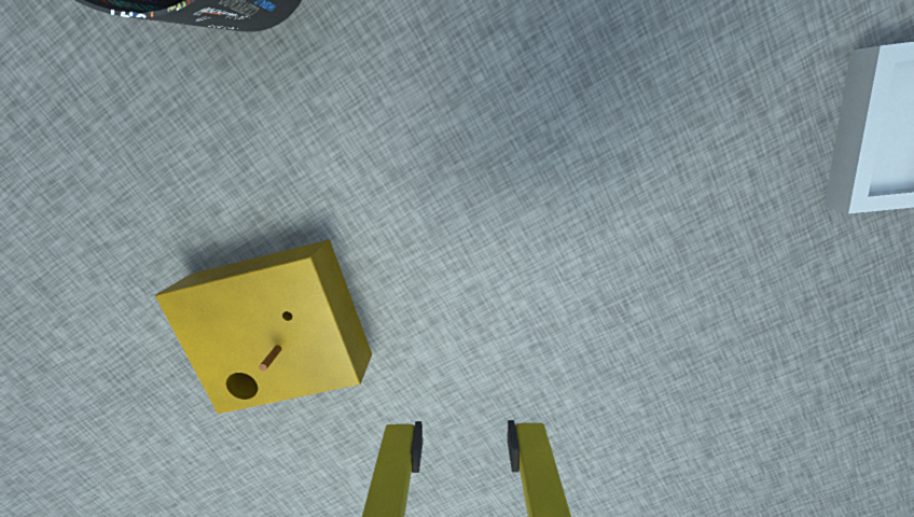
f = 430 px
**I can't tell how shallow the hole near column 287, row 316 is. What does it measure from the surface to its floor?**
Approx. 0.6 cm

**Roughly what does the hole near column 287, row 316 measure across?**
Approx. 0.6 cm

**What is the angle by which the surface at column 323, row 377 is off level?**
Approx. 0 deg

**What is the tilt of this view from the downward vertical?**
Approx. 19 deg

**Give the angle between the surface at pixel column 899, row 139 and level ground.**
Approx. 0 deg

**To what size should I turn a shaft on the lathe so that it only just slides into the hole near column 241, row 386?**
Approx. 1.8 cm

